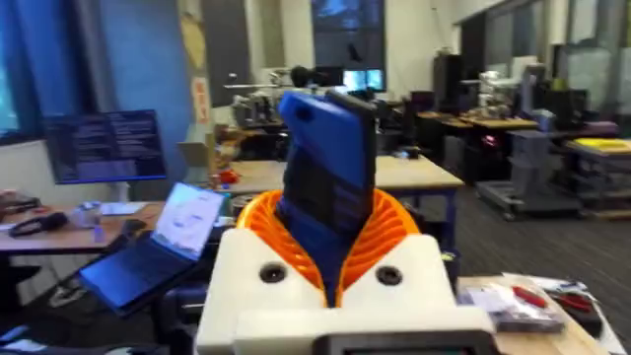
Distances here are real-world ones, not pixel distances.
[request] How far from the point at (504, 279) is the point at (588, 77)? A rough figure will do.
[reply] 479 centimeters
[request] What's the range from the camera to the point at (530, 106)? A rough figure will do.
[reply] 475 centimeters
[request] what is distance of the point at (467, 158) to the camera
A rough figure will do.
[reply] 508 centimeters
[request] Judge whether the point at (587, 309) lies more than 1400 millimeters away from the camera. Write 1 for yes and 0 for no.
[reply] 0
